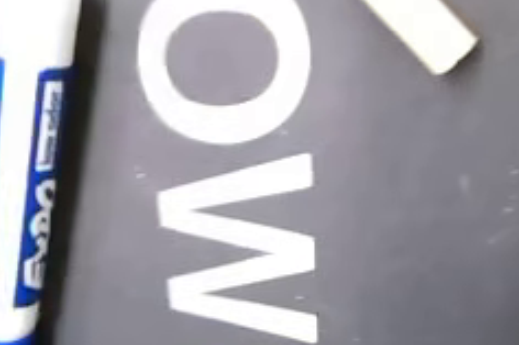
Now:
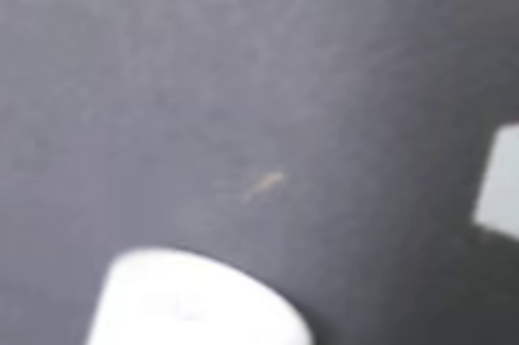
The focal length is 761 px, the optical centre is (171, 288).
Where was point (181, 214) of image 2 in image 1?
out of view
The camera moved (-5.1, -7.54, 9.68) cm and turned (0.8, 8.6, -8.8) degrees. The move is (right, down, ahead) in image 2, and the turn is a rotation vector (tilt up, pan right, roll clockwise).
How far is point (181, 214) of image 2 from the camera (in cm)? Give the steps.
In image 1: out of view, so can't triangulate
Depth ≈ 7.5 cm
